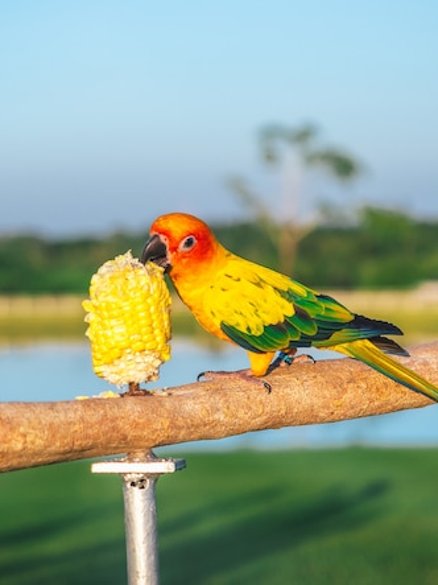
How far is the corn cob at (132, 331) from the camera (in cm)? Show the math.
Opposite edges: (129, 251), (129, 394)
Actual span ≈ 29.1 cm
Span in pixels = 394 − 251 = 143 px
Focal length ≈ 1040 px
Depth = focal length × actual span ÷ span in pixels = 1040 × 29.1 ÷ 143 = 211.6 cm
